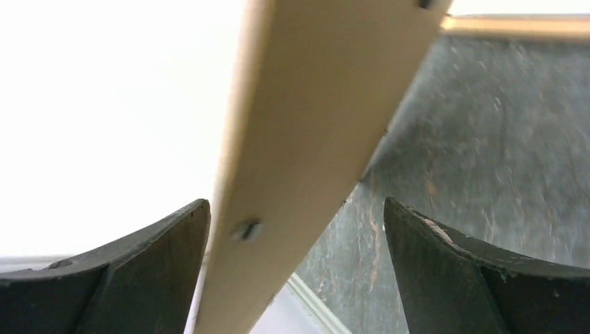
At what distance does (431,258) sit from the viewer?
0.096m

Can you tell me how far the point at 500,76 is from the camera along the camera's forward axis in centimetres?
35.8

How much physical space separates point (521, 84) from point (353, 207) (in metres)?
0.290

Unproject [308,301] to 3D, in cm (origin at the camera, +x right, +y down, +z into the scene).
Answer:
(1.7, 25.7, 57.8)

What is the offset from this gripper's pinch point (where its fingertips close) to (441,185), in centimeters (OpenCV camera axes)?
(19.1, 0.5, 25.0)

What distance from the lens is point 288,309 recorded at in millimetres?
623

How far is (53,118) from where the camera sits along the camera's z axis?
0.485m

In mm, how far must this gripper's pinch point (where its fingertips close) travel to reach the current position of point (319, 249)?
448

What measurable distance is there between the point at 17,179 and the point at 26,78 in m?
0.164

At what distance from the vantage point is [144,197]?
23.39 inches

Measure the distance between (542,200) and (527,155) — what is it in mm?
50

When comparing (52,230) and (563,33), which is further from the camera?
(52,230)

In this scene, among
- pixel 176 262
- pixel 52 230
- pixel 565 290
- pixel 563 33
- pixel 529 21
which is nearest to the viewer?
pixel 565 290

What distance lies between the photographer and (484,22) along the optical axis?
37.6 centimetres

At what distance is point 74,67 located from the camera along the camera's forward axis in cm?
47.6

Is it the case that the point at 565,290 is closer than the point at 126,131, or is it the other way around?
the point at 565,290

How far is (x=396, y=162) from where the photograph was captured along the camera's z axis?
1.514 feet

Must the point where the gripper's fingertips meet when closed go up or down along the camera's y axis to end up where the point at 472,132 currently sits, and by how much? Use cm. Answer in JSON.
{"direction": "up", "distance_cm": 6.3}

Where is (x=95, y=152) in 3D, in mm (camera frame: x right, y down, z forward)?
(-362, -27, 529)

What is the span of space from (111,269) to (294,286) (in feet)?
1.939

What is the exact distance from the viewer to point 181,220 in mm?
113

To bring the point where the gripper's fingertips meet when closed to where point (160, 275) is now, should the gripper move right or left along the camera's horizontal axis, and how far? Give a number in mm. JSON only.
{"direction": "left", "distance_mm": 42}

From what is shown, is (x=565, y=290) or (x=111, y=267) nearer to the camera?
(x=565, y=290)

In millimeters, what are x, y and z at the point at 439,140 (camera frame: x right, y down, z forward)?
(191, -38, 410)

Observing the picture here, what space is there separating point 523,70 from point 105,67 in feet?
1.971

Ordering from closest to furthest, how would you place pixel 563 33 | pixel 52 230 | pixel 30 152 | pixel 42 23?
pixel 563 33 < pixel 42 23 < pixel 30 152 < pixel 52 230

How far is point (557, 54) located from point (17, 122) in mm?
731
